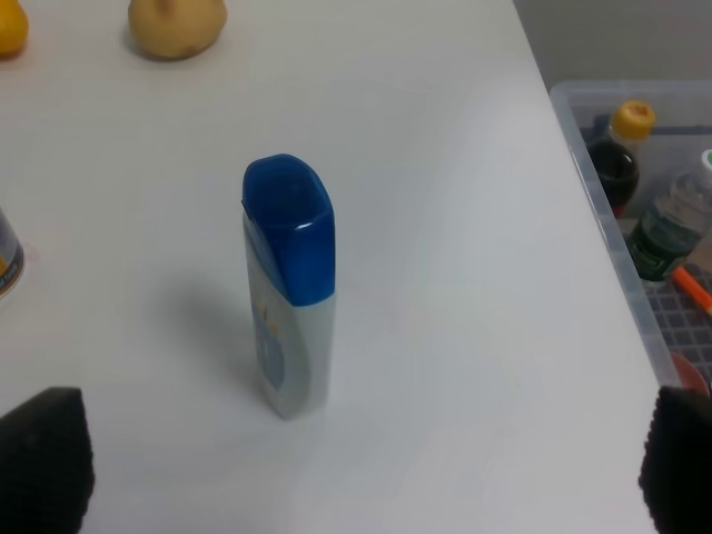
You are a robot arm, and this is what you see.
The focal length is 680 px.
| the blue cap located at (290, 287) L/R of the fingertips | left |
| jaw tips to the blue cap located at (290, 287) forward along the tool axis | 157 millimetres |
